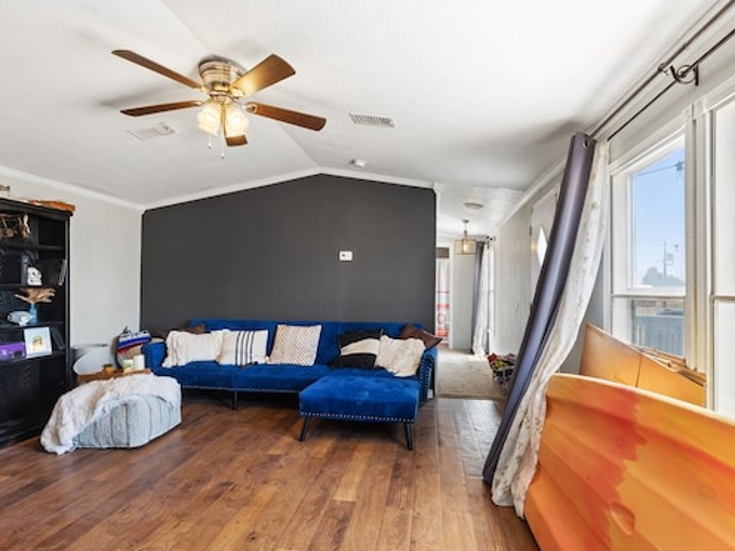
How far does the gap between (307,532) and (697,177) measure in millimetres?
2434

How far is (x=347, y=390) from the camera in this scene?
3542 millimetres

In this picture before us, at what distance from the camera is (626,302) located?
264cm

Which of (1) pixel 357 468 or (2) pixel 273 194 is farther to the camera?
(2) pixel 273 194

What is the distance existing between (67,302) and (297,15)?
334cm

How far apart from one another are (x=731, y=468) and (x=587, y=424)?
0.75 meters

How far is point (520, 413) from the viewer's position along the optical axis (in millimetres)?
2621

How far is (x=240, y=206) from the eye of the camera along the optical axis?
5.35 m

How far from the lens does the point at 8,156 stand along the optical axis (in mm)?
3483

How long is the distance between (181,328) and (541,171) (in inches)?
174

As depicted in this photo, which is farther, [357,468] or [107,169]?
[107,169]

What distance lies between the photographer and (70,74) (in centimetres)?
251

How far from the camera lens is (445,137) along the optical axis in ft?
11.0

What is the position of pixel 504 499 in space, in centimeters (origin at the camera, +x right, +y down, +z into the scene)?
(79, 129, 250)

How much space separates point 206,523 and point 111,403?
4.92 feet

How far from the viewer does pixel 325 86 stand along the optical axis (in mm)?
2742

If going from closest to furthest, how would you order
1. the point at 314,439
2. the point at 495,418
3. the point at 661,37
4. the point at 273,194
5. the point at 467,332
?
1. the point at 661,37
2. the point at 314,439
3. the point at 495,418
4. the point at 273,194
5. the point at 467,332

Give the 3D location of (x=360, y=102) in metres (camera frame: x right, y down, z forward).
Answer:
(-0.05, -1.18, 2.94)

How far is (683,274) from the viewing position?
2.05 metres

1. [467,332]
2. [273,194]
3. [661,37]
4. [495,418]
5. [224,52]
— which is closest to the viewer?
[661,37]

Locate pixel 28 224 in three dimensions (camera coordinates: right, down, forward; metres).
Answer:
(-2.98, -0.45, 3.79)

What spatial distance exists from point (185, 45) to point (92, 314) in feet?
11.3

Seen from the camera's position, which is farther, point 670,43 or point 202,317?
point 202,317
